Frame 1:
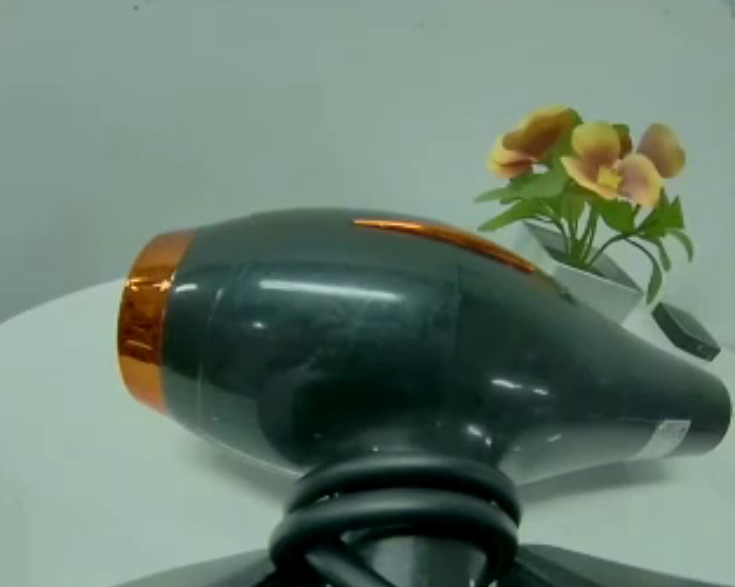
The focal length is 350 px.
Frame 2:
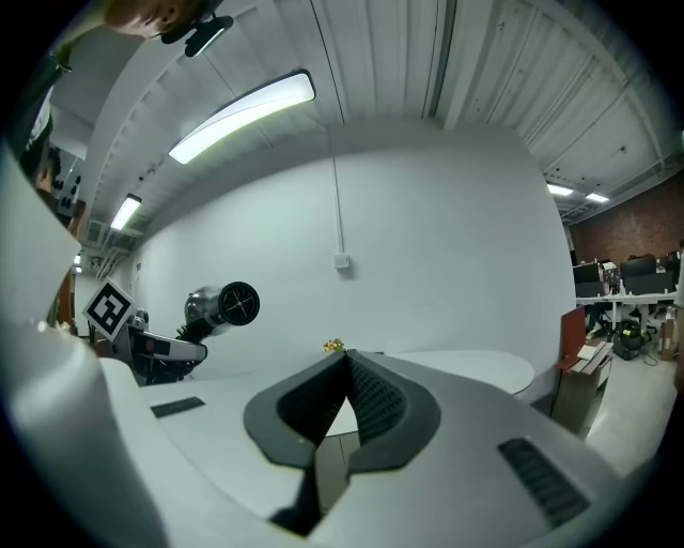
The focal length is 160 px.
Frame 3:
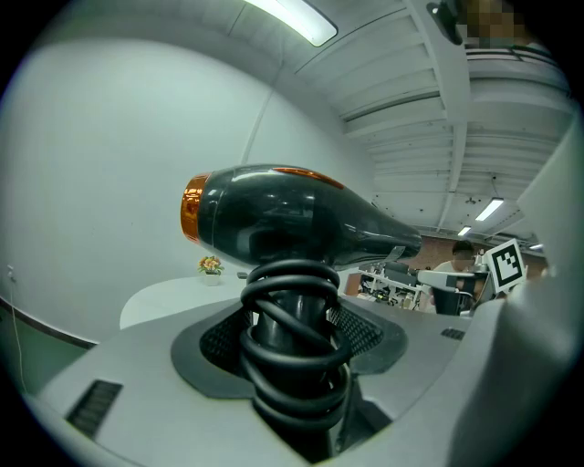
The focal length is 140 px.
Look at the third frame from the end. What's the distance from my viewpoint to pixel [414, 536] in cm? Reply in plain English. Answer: Looks like 6.2 centimeters.
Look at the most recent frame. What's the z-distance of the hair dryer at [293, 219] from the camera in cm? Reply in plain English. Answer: The depth is 7.5 centimeters.
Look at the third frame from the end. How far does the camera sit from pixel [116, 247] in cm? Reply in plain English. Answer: Depth: 41.7 centimeters.
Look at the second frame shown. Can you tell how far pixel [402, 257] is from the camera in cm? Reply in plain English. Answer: Somewhere near 91.5 centimeters.
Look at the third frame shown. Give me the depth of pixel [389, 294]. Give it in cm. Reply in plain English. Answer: Its depth is about 331.6 centimeters.
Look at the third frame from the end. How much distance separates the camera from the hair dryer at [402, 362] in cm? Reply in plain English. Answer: 7.4 centimeters, roughly.
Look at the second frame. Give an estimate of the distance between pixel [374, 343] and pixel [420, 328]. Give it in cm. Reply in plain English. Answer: That's roughly 27.9 centimeters.
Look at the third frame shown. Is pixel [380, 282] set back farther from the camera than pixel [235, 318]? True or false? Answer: True.
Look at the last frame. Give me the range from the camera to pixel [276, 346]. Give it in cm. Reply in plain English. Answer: Looks like 6.2 centimeters.
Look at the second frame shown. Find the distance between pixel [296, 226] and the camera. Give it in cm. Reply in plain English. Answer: It's about 105.3 centimeters away.
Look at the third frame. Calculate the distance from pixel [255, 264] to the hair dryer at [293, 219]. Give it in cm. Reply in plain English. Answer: Best guess: 3.9 centimeters.
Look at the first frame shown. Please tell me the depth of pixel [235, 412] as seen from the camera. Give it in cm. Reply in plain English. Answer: 8.0 centimeters or so.
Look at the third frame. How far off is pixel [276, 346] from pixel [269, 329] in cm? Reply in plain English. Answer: Straight line: 1.0 centimeters.
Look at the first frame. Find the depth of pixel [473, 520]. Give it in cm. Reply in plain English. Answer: Roughly 6.1 centimeters.
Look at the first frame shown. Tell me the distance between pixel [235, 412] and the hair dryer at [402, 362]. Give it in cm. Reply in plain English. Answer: Approximately 4.2 centimeters.
